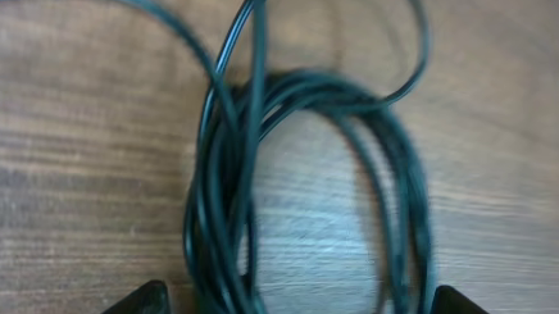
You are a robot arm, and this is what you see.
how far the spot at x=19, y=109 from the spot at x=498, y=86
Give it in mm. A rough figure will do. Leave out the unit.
234
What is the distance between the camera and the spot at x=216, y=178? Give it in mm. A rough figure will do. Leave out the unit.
127
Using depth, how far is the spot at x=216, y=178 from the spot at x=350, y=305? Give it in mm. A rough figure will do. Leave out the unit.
87
